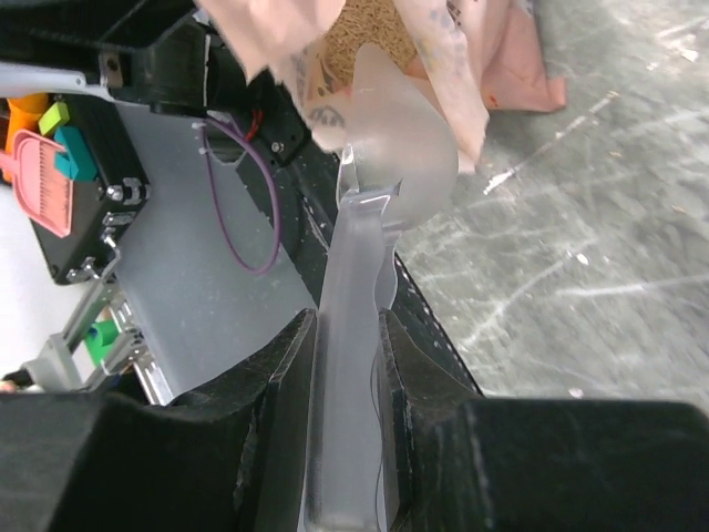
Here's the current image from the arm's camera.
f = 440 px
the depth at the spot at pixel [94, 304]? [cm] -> It's about 78.2cm away.
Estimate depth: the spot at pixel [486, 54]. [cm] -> 27.9cm or so.
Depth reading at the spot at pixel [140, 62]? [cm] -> Its depth is about 36.4cm.
